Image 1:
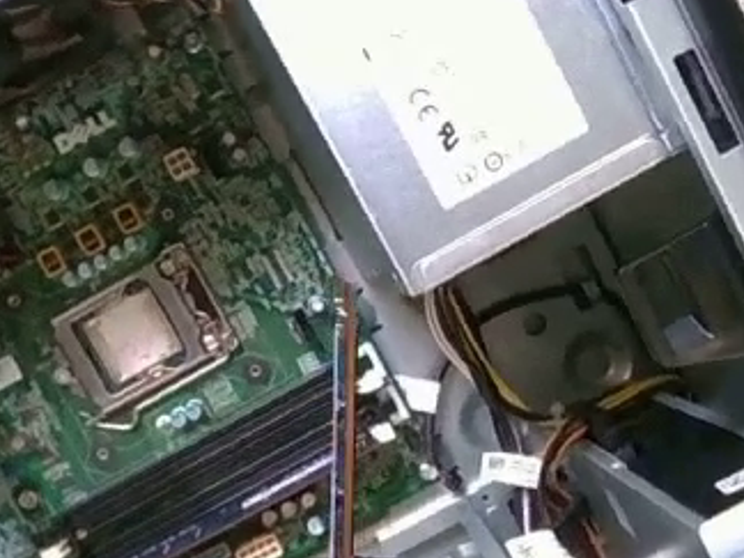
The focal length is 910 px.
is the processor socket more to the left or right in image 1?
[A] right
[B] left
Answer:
B
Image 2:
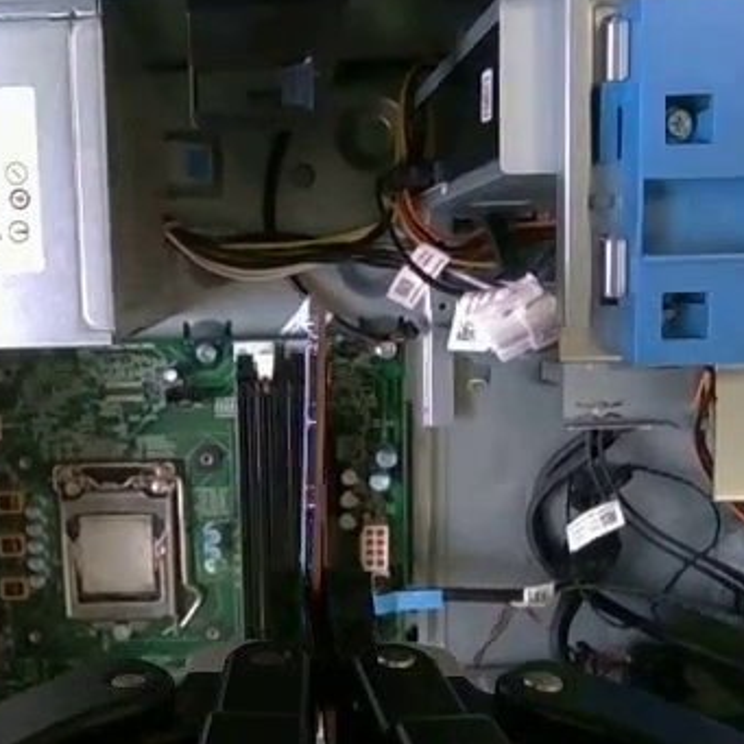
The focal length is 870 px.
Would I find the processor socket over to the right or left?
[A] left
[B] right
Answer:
A
